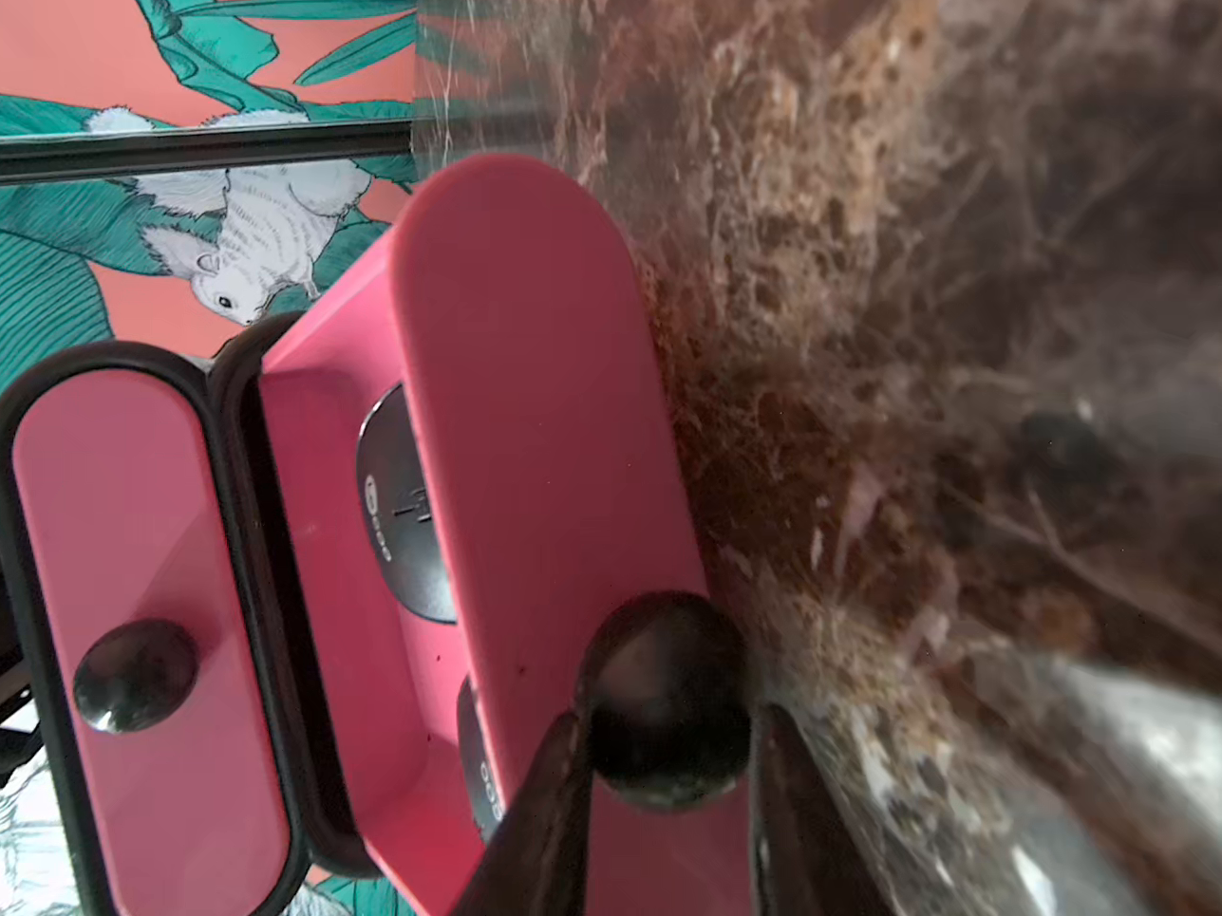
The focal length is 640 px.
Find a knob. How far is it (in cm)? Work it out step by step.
Pixel: (136, 672)
Edge pixels: (119, 627), (152, 725)
Apparent size = √((152 − 119)² + (725 − 627)²) = 103 px
Physical size ≈ 3.0 cm
Distance = focal length × physical size / apparent size = 640 × 3.0 / 103 = 18.6 cm
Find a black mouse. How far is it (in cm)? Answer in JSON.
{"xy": [389, 470], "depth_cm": 16.0}
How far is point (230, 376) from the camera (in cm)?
21.8
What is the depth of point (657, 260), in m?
0.15
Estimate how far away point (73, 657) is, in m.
0.20
